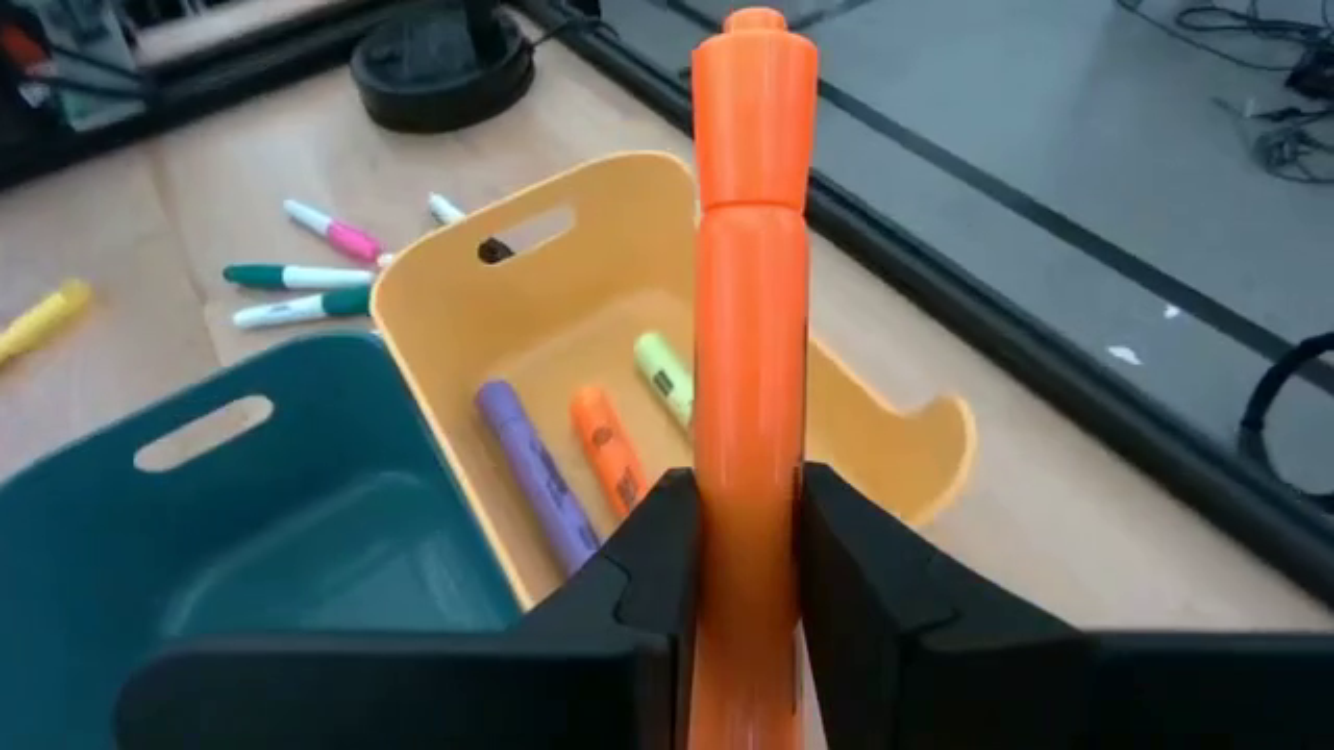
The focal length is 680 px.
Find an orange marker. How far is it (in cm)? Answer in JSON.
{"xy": [753, 65], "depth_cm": 9.0}
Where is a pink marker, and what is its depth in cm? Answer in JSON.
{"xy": [355, 242], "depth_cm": 39.0}
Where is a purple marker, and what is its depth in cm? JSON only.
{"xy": [534, 469], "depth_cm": 27.6}
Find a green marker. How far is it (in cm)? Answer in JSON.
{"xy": [663, 371], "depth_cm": 30.4}
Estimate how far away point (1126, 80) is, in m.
2.035
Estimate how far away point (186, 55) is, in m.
0.538
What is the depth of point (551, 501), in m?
0.268
